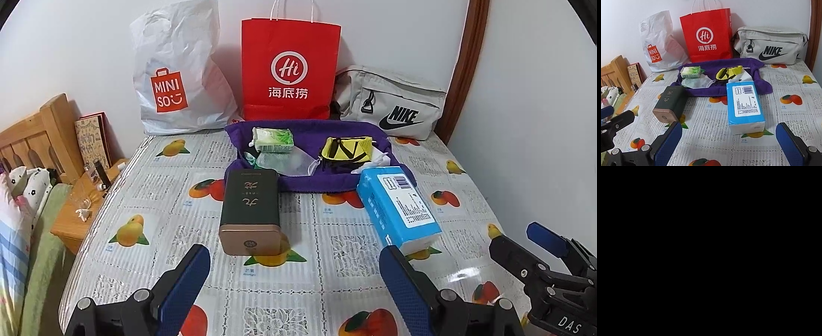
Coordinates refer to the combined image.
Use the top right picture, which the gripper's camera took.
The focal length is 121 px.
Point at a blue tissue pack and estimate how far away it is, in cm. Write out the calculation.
Pixel: (744, 106)
Endpoints: (727, 109), (760, 104)
Span in the image = sqrt((760 - 727)**2 + (109 - 104)**2) = 33 px
Physical span ~ 8.7 cm
Distance = focal length * physical span / span in the image = 121 * 8.7 / 33 = 31.9 cm
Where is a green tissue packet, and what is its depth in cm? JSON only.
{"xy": [690, 71], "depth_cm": 45.7}
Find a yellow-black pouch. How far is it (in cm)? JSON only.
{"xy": [729, 72], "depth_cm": 47.0}
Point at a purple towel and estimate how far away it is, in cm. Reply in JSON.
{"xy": [756, 71], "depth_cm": 46.5}
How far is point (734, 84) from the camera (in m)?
0.377
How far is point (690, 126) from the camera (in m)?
0.342
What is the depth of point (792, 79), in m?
0.470
